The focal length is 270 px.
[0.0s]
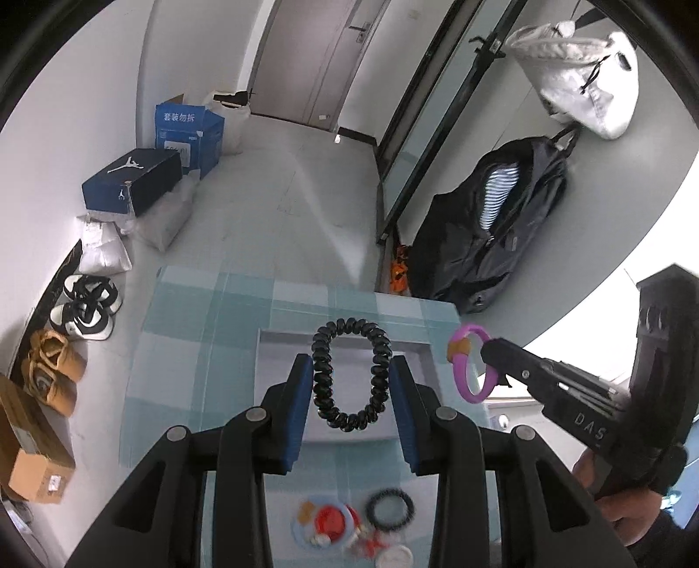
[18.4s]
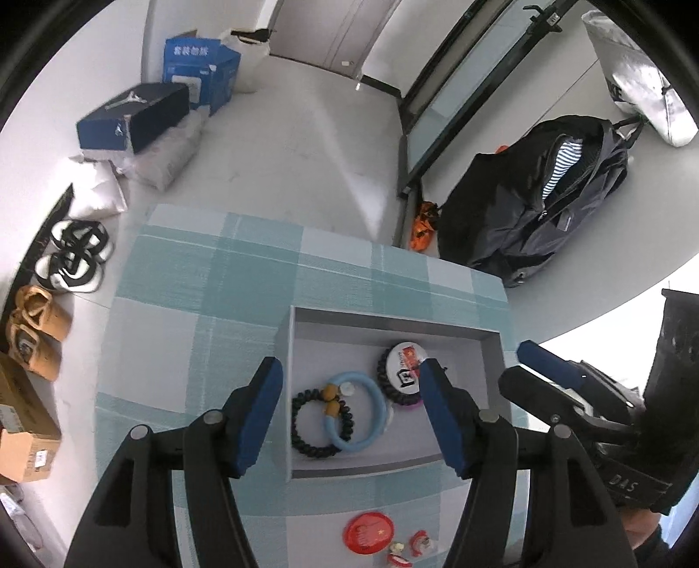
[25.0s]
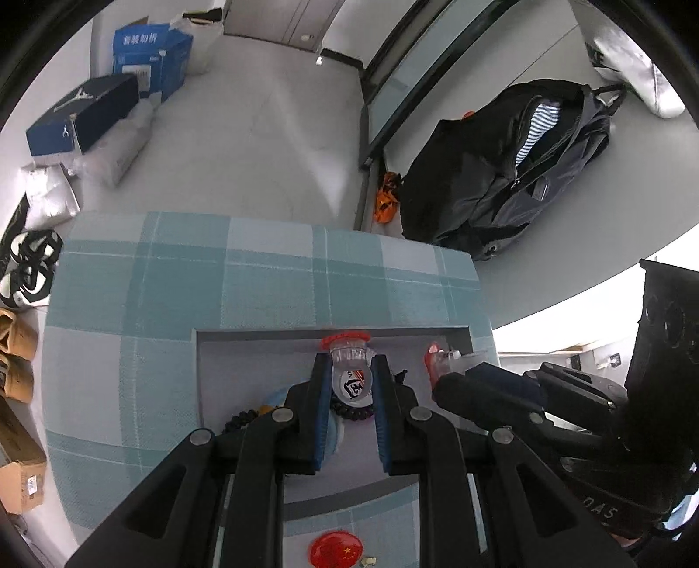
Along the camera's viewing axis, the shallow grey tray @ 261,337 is 13.1 cm out.
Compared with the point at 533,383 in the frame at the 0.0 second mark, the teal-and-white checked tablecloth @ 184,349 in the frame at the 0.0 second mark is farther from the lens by 11.2 cm.
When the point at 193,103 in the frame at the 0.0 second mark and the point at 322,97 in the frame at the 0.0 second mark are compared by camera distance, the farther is the point at 322,97 in the frame at the 0.0 second mark.
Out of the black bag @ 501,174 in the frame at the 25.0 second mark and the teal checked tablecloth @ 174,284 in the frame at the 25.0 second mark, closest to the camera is the teal checked tablecloth.
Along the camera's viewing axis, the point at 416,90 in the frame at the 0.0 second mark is 143.5 cm out.
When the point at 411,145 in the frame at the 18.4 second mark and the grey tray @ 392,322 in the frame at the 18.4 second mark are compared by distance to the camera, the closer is the grey tray @ 392,322 in the frame at the 18.4 second mark.
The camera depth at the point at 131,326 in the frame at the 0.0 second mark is 58.3 cm.
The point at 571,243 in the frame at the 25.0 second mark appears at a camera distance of 32.7 cm.
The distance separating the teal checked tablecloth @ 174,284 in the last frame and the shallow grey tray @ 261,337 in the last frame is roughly 8.9 cm.
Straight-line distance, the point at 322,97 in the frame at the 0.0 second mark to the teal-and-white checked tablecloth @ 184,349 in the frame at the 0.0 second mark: 231.2 cm.
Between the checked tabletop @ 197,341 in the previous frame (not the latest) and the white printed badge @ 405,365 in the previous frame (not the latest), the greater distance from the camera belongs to the white printed badge.
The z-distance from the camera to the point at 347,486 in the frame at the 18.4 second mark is 16.9 cm.
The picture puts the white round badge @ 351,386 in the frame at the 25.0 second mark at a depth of 17.2 cm.
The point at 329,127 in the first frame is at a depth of 200.4 cm.
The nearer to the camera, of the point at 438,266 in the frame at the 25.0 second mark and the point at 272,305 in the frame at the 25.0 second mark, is the point at 272,305 in the frame at the 25.0 second mark.
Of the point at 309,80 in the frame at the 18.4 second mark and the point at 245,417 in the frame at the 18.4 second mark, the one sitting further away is the point at 309,80 in the frame at the 18.4 second mark.
